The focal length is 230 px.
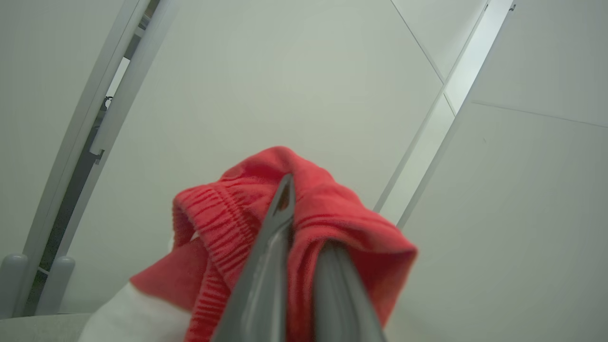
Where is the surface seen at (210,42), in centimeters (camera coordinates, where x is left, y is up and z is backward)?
(19.9, 27.3, -49.6)

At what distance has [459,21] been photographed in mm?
944

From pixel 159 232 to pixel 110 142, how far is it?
252 mm

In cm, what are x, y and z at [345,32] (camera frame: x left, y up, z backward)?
(-12.5, 40.1, -67.5)

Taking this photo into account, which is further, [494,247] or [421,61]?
[421,61]

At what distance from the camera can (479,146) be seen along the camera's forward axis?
86.1 centimetres

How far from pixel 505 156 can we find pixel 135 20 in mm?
1123

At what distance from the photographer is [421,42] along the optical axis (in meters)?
0.857

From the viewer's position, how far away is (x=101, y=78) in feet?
1.374

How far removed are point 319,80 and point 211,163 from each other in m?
0.391

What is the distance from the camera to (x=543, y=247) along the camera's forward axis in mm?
660

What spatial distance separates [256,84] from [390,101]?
22.46 inches

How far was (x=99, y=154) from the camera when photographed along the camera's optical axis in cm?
45.8

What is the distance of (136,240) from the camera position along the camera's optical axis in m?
0.559

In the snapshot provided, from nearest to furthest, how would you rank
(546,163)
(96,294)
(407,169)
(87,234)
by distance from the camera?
(87,234) < (96,294) < (546,163) < (407,169)

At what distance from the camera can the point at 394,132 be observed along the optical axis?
3.297 feet

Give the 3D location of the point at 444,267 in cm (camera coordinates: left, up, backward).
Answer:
(-52.3, -36.0, -83.6)

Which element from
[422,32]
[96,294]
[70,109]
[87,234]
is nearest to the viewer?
[70,109]

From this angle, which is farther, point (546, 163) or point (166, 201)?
point (546, 163)

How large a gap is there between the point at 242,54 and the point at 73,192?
1.515 ft

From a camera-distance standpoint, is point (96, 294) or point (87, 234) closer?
point (87, 234)

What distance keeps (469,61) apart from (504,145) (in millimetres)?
429

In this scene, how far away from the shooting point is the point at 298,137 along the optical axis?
28.54 inches
